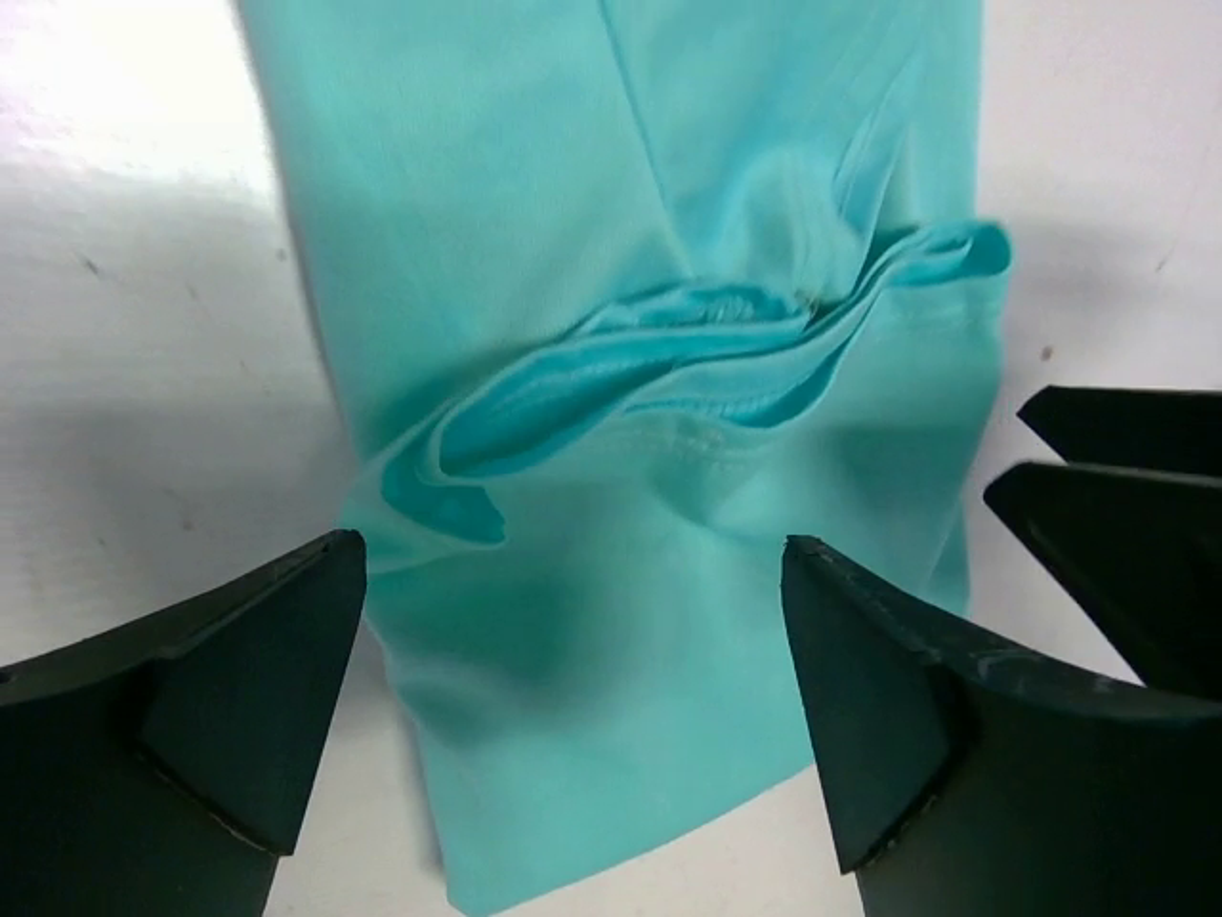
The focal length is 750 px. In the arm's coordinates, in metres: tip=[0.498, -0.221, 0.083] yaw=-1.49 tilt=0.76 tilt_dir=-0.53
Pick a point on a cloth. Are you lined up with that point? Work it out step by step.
Cloth: at (655, 276)
Going straight down, the gripper lands at: (492, 488)
Gap right in the picture ≈ 0.049 m
Gap up in the picture ≈ 0.050 m
Picture right, in the arm's axes = (cos(yaw), sin(yaw)) = (cos(-1.49), sin(-1.49)) = (0.081, -0.997)
Picture up, in the arm's axes = (-sin(yaw), cos(yaw)) = (0.997, 0.081)
Move = gap right × picture right + gap up × picture up = 0.049 × (0.081, -0.997) + 0.050 × (0.997, 0.081) = (0.054, -0.045) m
New position = tip + move = (0.498, -0.221) + (0.054, -0.045) = (0.552, -0.266) m
Distance to move = √(0.054² + (-0.045)²) = 0.070 m
Lined up (within 0.02 m)? 0.070 ≥ 0.02, so no
